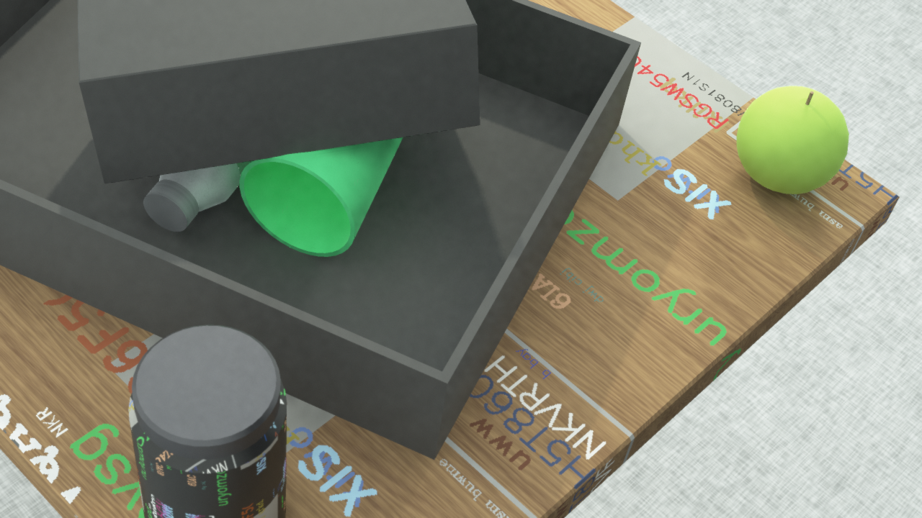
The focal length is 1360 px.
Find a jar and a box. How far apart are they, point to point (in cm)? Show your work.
Jar: at (209, 426), depth ≈ 59.9 cm
Box: at (268, 78), depth ≈ 74.4 cm
Gap across the image ≈ 17.3 cm
Depth gap = 74.4 - 59.9 = 14.5 cm
Total distance = sqrt(gap across the image^2 + depth gap^2) = sqrt(17.3^2 + 14.5^2) = 22.6 cm
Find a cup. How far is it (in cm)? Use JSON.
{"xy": [310, 201], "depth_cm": 84.6}
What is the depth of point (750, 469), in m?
1.71
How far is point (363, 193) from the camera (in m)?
0.80
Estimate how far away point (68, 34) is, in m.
0.93
